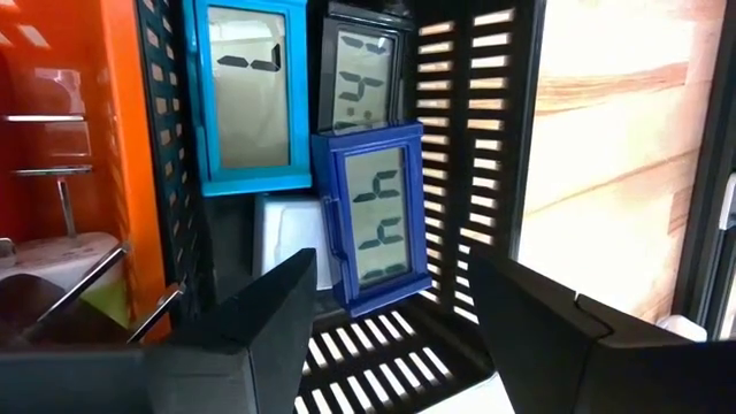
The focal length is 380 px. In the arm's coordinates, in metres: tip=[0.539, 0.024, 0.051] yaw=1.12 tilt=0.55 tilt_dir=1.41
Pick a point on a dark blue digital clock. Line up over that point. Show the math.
Dark blue digital clock: at (370, 216)
Going straight down, the gripper lands at: (360, 247)
Gap right in the picture ~ 0.004 m
Gap up in the picture ~ 0.011 m
Picture right, in the arm's axes = (cos(yaw), sin(yaw)) = (cos(1.12), sin(1.12)) = (0.436, 0.900)
Picture up, in the arm's axes = (-sin(yaw), cos(yaw)) = (-0.900, 0.436)
Move = gap right * picture right + gap up * picture up = 0.004 * (0.436, 0.900) + 0.011 * (-0.900, 0.436) = (-0.008, 0.008) m
New position = tip + move = (0.539, 0.024) + (-0.008, 0.008) = (0.531, 0.032) m
Length of the move = sqrt((-0.008)**2 + 0.008**2) = 0.011 m
Already lined up (within 0.02 m)? 0.011 < 0.02, so yes
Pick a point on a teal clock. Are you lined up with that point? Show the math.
Teal clock: at (250, 94)
Going straight down, the gripper lands at: (360, 247)
Gap right in the picture ~ -0.032 m
Gap up in the picture ~ 0.051 m
Picture right, in the arm's axes = (cos(yaw), sin(yaw)) = (cos(1.12), sin(1.12)) = (0.436, 0.900)
Picture up, in the arm's axes = (-sin(yaw), cos(yaw)) = (-0.900, 0.436)
Move = gap right * picture right + gap up * picture up = -0.032 * (0.436, 0.900) + 0.051 * (-0.900, 0.436) = (-0.060, -0.007) m
New position = tip + move = (0.539, 0.024) + (-0.060, -0.007) = (0.479, 0.017) m
Length of the move = sqrt((-0.060)**2 + (-0.007)**2) = 0.060 m
Lined up (within 0.02 m)? 0.060 >= 0.02, so no
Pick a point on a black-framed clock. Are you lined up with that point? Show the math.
Black-framed clock: at (358, 70)
Going straight down, the gripper lands at: (360, 247)
Gap right in the picture ~ 0.007 m
Gap up in the picture ~ 0.061 m
Picture right, in the arm's axes = (cos(yaw), sin(yaw)) = (cos(1.12), sin(1.12)) = (0.436, 0.900)
Picture up, in the arm's axes = (-sin(yaw), cos(yaw)) = (-0.900, 0.436)
Move = gap right * picture right + gap up * picture up = 0.007 * (0.436, 0.900) + 0.061 * (-0.900, 0.436) = (-0.052, 0.033) m
New position = tip + move = (0.539, 0.024) + (-0.052, 0.033) = (0.487, 0.057) m
Length of the move = sqrt((-0.052)**2 + 0.033**2) = 0.062 m
Lined up (within 0.02 m)? 0.062 >= 0.02, so no
